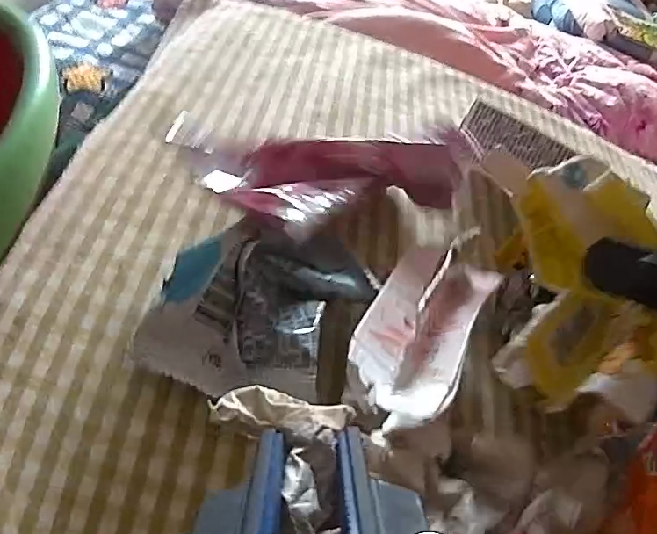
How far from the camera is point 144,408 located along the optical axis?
0.172 m

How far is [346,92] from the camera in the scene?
347 mm

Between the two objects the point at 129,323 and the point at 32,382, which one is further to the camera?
the point at 129,323

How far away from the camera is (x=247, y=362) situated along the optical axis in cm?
17.1

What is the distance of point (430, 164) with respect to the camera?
0.228 meters

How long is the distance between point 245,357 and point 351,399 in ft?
0.123

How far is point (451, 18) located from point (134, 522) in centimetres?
123.9

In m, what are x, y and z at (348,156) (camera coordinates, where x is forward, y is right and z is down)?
(0.216, 0.008, -0.045)

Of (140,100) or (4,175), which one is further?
(140,100)

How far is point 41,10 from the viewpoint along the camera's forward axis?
0.970 metres

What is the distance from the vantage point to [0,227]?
165 millimetres

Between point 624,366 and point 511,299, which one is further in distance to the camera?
point 511,299

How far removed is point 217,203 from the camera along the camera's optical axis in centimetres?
24.6

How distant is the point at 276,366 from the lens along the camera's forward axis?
17.2 cm

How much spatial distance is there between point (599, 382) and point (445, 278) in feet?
0.217

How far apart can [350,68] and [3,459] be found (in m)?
0.329

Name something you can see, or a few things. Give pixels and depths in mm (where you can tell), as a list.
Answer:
- yellow packet (581, 216): 190 mm
- crumpled silvery-beige wrapper (308, 506)
- yellow checked cloth (71, 462): 152 mm

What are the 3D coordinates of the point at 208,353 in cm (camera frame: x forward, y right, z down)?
(17.1, -3.9, 2.8)
